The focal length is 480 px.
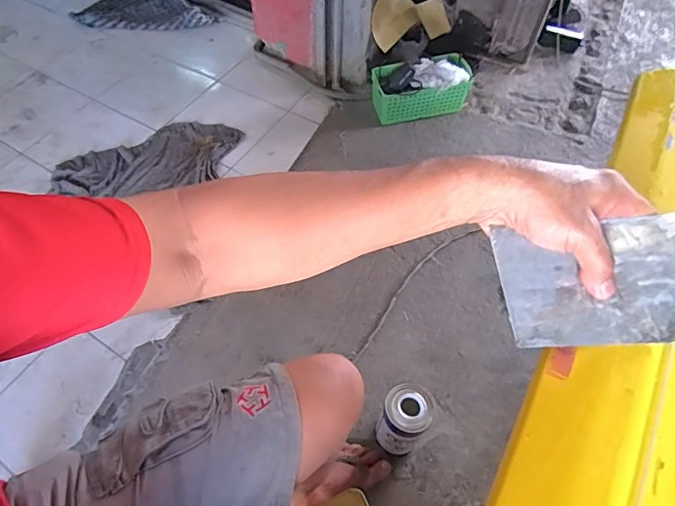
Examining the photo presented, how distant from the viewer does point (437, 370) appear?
3.578ft

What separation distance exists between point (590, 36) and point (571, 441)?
2.10 meters

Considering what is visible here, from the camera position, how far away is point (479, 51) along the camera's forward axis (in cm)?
188.1

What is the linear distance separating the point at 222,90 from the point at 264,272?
1.52 metres

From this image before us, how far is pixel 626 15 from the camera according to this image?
6.924 feet

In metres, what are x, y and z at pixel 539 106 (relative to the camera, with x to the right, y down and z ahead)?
(0.681, -0.498, 1.692)

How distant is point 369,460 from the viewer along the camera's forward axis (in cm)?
93.9

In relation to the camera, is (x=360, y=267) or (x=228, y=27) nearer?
(x=360, y=267)

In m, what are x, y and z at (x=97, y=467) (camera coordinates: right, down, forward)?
(-0.242, 0.217, 0.463)

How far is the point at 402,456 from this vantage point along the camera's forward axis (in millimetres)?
974

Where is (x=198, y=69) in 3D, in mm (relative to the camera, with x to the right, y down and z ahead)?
(-517, -680, 1742)

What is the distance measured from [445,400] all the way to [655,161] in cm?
68.4

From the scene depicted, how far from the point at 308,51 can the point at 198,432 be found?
4.817 feet

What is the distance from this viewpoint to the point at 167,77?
5.640 ft

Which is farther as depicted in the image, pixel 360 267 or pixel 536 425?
pixel 360 267

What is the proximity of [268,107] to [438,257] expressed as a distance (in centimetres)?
78.7

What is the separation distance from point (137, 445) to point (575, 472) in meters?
0.39

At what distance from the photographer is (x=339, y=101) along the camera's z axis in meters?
1.63

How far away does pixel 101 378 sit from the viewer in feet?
3.42

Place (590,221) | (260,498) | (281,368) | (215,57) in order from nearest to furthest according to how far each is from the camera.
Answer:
1. (590,221)
2. (260,498)
3. (281,368)
4. (215,57)

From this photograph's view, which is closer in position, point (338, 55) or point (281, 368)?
point (281, 368)

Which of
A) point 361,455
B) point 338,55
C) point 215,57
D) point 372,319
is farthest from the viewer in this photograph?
point 215,57

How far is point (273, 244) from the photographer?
1.112 feet
